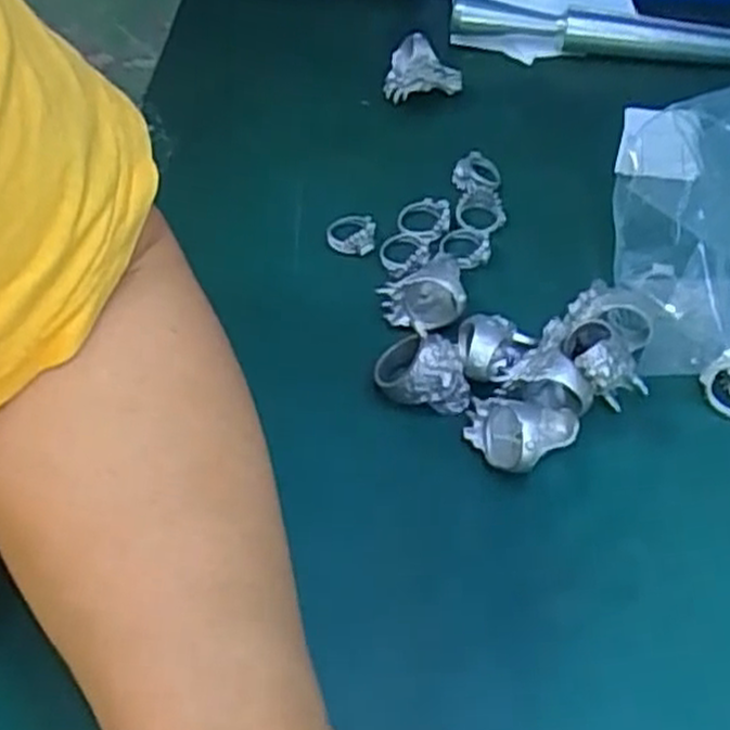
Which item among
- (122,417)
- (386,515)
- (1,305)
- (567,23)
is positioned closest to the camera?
(1,305)

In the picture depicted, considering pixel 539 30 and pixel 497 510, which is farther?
pixel 539 30

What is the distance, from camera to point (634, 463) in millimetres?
310

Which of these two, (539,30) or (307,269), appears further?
(539,30)

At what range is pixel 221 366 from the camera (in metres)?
0.26

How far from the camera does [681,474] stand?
0.31 metres

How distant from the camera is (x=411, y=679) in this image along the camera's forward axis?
26.7 cm

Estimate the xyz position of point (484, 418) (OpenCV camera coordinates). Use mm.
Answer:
(43, 19, 303)

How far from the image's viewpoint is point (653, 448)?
1.028ft

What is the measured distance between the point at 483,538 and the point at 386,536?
0.111ft

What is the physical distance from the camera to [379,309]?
1.123ft

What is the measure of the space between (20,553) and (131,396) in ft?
0.17

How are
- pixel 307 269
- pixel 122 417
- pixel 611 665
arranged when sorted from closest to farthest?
pixel 122 417, pixel 611 665, pixel 307 269

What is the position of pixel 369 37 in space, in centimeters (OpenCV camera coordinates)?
(0.2, -17.4, 43.9)

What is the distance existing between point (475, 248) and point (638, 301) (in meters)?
0.07

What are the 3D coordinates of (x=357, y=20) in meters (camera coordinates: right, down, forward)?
(-0.004, -0.190, 0.454)

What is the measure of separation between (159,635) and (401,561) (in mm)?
101

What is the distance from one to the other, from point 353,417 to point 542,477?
7.4 centimetres

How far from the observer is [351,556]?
11.27 inches

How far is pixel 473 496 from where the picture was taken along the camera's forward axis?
11.86 inches

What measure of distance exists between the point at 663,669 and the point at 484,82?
0.32 metres

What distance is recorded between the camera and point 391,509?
0.977 feet

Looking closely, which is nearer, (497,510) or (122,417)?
(122,417)
